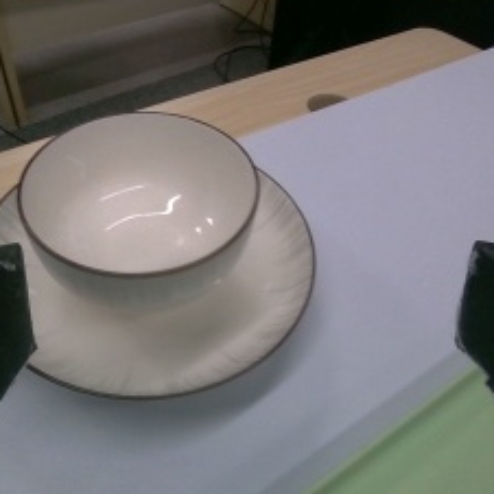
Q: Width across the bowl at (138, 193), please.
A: Somewhere near 10.9 cm.
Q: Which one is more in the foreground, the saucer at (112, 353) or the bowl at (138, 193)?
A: Going with the saucer.
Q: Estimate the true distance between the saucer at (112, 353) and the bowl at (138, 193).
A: Straight line: 9.9 cm.
